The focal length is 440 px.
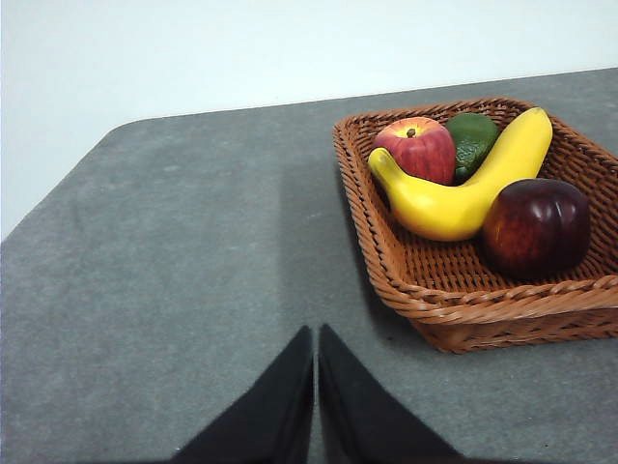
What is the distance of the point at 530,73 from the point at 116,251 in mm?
671

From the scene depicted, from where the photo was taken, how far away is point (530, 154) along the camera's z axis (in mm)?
342

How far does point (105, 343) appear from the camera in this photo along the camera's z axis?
290 mm

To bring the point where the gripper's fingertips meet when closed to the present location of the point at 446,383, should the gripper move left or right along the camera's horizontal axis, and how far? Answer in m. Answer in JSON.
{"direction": "right", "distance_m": 0.070}

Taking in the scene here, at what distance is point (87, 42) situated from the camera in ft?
2.078

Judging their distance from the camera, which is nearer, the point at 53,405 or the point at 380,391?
the point at 380,391

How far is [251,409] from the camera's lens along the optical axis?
0.080m

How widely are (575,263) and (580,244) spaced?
0.57 inches

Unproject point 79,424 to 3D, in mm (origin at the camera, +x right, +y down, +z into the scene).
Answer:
(-129, 105, 241)

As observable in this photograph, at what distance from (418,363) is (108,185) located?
1.342 ft

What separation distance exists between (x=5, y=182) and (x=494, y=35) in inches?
32.31

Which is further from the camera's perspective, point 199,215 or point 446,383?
point 199,215

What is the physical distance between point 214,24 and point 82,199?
1.064 ft

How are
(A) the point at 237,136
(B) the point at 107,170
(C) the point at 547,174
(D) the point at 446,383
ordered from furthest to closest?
(A) the point at 237,136 > (B) the point at 107,170 > (C) the point at 547,174 > (D) the point at 446,383

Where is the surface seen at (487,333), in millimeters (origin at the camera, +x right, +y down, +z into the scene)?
(91, 53, 234)

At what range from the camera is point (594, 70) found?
710mm

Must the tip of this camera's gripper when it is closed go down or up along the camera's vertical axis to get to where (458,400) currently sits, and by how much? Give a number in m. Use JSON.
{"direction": "down", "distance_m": 0.059}

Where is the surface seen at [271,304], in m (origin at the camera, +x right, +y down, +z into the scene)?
(-0.031, 0.051, 0.307)

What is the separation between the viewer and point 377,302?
300 millimetres

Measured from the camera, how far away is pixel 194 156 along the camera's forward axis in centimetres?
55.7

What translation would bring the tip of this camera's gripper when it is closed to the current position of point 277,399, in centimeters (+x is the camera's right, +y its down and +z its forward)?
(-0.8, 0.2, -4.0)

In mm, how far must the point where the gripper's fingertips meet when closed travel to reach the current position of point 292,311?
179

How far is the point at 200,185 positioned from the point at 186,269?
155 millimetres

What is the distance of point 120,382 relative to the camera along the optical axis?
26.3 cm

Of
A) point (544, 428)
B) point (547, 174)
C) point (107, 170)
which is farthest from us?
point (107, 170)

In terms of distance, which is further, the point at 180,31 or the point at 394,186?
the point at 180,31

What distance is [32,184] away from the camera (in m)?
0.739
